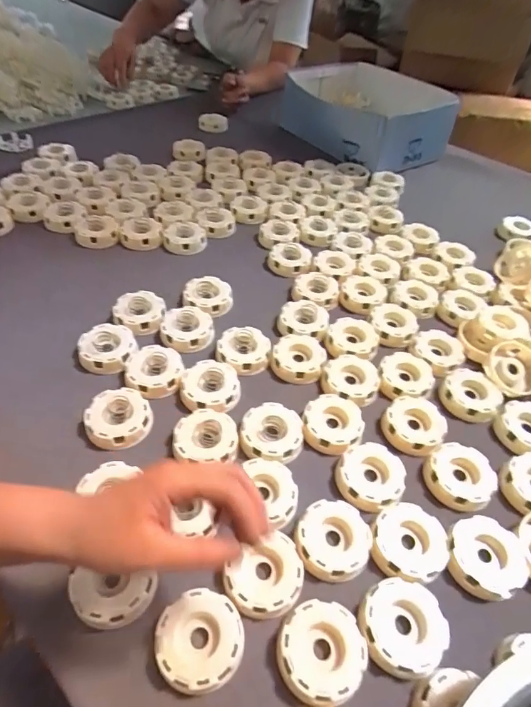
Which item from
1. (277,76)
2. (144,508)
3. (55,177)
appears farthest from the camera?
(277,76)

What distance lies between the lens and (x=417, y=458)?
1.539ft

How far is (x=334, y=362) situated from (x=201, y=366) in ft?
0.530

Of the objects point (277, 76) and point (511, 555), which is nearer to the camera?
point (511, 555)

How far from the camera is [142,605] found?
1.146 ft

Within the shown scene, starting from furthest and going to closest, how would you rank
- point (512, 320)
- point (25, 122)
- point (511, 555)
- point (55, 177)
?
point (25, 122) → point (55, 177) → point (512, 320) → point (511, 555)

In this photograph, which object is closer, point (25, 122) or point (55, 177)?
point (55, 177)

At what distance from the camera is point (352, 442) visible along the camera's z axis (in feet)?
1.508

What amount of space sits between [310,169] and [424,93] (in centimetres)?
37.9

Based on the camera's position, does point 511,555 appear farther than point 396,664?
Yes

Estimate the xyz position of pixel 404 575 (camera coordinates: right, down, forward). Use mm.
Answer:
(119, 191, 372)

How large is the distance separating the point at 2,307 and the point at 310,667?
62.1cm

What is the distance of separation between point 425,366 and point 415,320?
8.0 centimetres

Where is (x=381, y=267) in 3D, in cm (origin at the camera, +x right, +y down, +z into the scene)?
(18.0, -13.4, 67.6)

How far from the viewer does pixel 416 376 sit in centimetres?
53.4

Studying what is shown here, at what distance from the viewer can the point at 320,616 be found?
34.7 centimetres

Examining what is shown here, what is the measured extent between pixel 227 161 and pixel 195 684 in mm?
864

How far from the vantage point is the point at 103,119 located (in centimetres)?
106.3

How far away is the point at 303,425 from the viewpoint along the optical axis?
46.7 cm

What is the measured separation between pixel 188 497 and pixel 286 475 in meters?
0.180

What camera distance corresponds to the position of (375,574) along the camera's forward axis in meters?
0.390

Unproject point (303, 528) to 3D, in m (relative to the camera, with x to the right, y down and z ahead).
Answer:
(0.034, 0.158, 0.392)

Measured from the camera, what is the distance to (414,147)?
0.930 m
